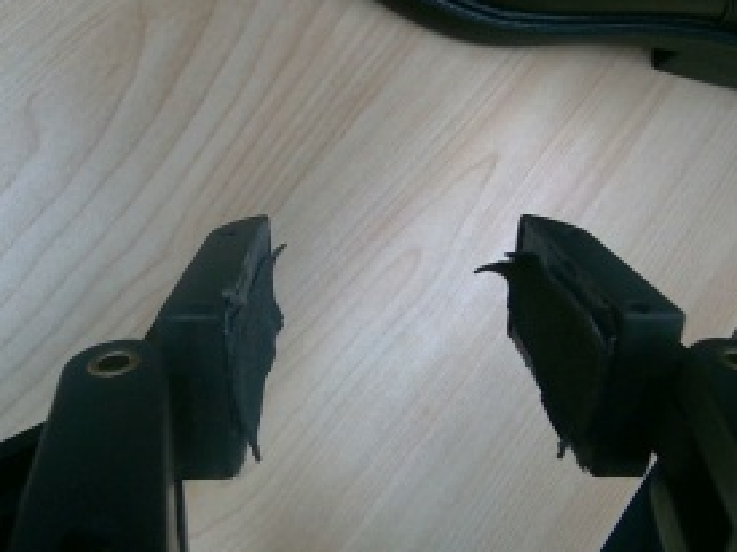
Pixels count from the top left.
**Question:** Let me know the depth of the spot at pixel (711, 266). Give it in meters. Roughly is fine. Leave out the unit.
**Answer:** 0.24

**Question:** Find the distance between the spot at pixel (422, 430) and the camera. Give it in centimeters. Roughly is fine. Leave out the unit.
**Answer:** 21

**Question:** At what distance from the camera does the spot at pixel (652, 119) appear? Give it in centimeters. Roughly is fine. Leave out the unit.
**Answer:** 24

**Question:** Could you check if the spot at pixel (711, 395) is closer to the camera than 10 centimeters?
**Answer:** Yes

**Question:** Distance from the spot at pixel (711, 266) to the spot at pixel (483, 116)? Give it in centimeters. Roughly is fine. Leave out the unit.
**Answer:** 12

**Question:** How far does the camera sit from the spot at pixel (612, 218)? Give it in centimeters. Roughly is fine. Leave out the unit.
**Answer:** 23

